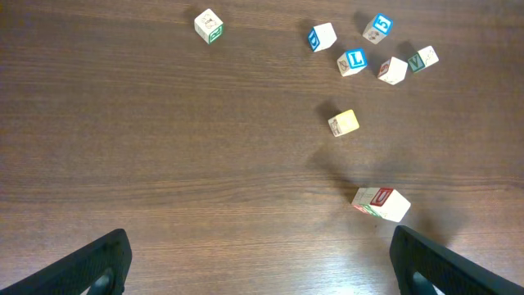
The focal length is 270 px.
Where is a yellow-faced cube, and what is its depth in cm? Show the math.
Position in the image: (344, 122)
Edge pixels: (330, 129), (356, 118)
Size in the image = sqrt((356 - 330)^2 + (129 - 118)^2) = 28 px
Actual size ≈ 4.2 cm
Distance from the camera = focal length * actual size / size in the image = 270 * 4.2 / 28 = 40.5 cm
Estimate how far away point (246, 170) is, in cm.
39.9
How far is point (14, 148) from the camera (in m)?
0.348
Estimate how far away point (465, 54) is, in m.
0.504
